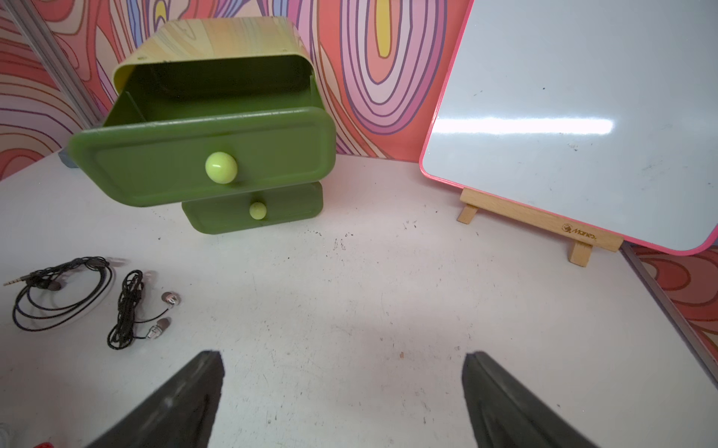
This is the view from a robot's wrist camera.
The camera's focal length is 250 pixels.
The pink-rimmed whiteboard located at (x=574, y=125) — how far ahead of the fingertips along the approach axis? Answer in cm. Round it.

29 cm.

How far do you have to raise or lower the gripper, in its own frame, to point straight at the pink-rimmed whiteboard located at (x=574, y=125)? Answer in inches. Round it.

2 in up.

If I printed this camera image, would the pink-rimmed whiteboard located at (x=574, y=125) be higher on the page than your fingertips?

Yes.

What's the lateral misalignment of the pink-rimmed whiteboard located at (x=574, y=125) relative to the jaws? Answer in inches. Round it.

12 in right.

